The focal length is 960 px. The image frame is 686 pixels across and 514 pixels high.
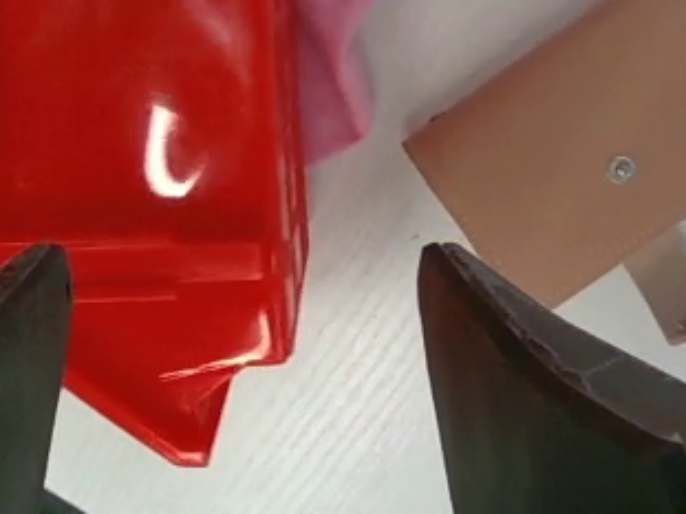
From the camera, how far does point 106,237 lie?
231 mm

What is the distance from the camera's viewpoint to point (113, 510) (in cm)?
39.5

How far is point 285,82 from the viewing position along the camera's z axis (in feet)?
0.832

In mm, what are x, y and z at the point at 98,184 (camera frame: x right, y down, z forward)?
(-60, -18, 229)

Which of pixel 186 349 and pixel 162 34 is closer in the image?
pixel 162 34

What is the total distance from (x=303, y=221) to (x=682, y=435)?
0.233 m

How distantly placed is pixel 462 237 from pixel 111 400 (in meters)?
0.155

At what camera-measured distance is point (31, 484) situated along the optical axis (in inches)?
4.81

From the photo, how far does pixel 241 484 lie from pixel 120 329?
0.165 metres

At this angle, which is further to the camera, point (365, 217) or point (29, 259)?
point (365, 217)

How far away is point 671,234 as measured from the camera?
0.348 m

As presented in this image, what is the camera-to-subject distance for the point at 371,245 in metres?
0.357

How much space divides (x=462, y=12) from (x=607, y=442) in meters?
0.272

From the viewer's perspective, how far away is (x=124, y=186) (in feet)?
0.752

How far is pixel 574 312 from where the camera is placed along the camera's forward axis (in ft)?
1.186

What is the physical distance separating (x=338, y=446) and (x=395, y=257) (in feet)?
0.263

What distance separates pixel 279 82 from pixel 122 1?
0.045 meters

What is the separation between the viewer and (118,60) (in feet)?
0.724

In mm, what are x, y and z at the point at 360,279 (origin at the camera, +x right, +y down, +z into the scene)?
(6, 7, 360)

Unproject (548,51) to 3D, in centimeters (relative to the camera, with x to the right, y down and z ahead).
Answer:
(6.6, -6.8, 31.4)

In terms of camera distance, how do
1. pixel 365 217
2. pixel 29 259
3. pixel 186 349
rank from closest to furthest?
1. pixel 29 259
2. pixel 186 349
3. pixel 365 217

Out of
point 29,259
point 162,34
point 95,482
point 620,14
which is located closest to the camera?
point 29,259

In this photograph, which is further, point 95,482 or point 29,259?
point 95,482
